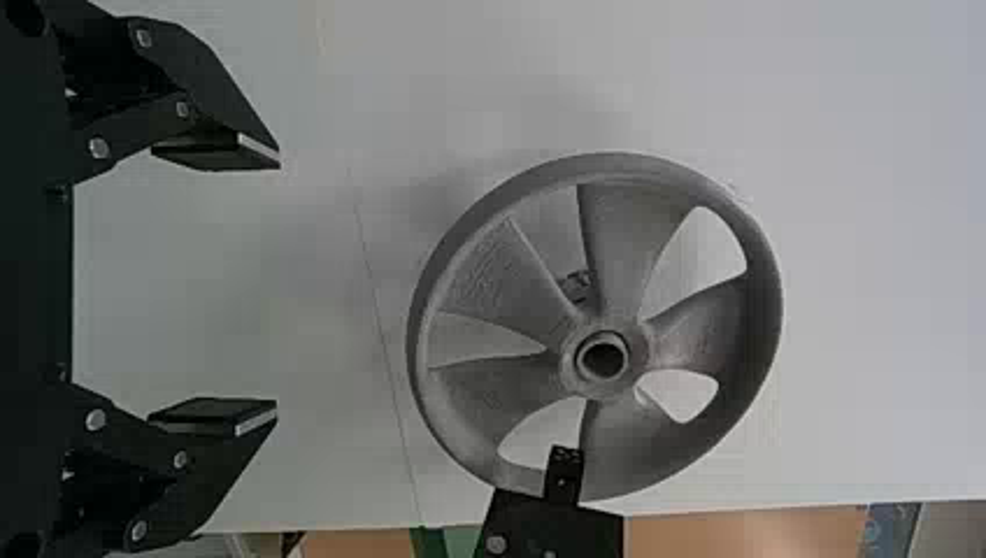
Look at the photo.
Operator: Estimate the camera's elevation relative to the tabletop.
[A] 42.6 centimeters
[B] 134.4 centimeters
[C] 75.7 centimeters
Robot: A
